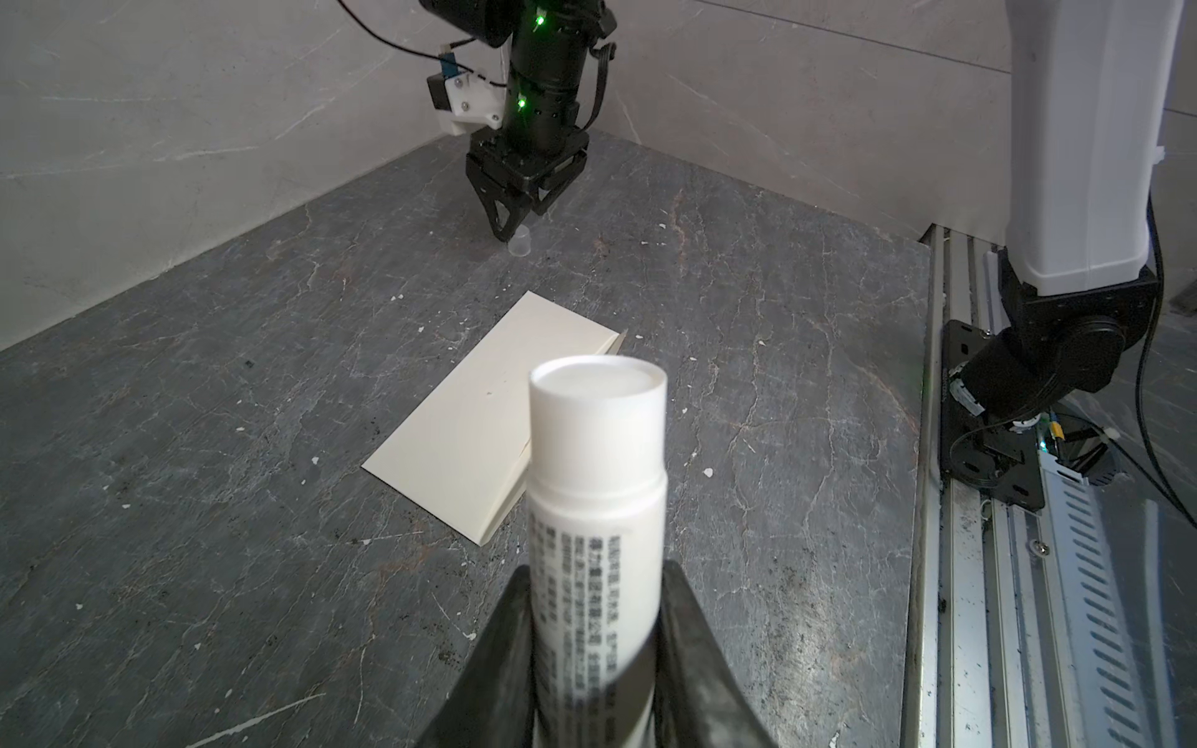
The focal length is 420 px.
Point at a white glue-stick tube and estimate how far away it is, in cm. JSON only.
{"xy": [596, 471], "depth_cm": 6.3}
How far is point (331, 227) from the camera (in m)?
0.49
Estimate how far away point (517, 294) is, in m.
0.44
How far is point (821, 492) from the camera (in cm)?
32.9
